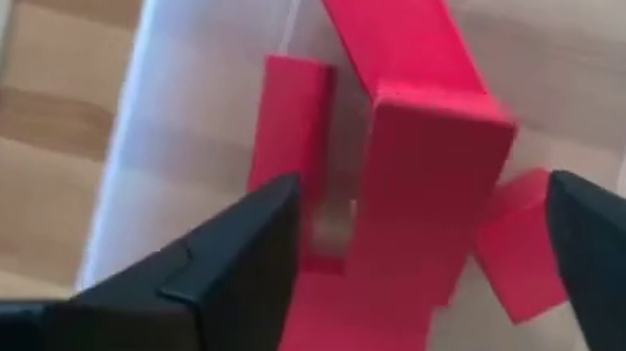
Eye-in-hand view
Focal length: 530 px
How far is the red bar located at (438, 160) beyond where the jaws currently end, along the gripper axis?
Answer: 0.6cm
